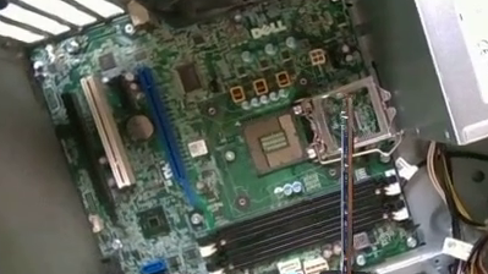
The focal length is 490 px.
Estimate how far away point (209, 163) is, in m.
0.379
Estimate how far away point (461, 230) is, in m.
0.391
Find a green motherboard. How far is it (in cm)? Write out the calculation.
Pixel: (198, 129)
Edges: (82, 194), (388, 98)
Span in the image = sqrt((388 - 82)^2 + (194 - 98)^2) = 321 px
Actual span ≈ 24.7 cm
Depth = focal length * actual span / span in the image = 490 * 24.7 / 321 = 37.7 cm
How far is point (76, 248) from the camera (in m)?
0.352
